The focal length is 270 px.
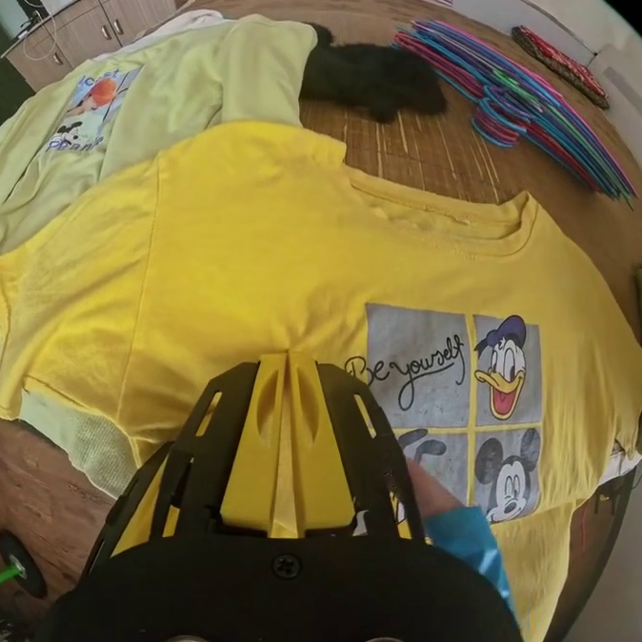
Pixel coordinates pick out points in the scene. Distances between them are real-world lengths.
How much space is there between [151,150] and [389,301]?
0.948ft

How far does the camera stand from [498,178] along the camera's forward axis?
0.325 metres

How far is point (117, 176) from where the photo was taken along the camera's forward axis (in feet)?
0.608

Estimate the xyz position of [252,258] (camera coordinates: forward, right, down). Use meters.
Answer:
(0.194, -0.050, -0.048)

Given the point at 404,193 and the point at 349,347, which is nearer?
the point at 349,347

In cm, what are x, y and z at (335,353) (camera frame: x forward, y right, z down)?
(20.2, 1.1, 2.5)

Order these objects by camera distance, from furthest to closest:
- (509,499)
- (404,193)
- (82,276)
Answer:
(404,193), (509,499), (82,276)

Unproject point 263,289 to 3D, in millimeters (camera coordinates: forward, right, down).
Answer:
(193, -42, -24)

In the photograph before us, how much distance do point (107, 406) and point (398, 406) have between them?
217 millimetres

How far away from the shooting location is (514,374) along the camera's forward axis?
9.17 inches

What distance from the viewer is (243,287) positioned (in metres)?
0.188

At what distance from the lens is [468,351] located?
229 millimetres

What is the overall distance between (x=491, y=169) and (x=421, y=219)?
0.672 feet

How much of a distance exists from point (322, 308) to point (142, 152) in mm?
256

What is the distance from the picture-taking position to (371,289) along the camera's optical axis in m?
0.223

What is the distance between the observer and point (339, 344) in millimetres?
205

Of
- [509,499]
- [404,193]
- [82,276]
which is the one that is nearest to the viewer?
[82,276]

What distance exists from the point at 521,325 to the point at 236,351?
0.288 metres

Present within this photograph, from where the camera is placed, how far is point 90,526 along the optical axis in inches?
24.92

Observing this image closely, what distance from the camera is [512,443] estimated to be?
0.212 metres

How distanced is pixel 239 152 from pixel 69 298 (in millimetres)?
190

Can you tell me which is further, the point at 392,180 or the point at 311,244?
the point at 392,180

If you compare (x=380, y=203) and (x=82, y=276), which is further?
(x=380, y=203)
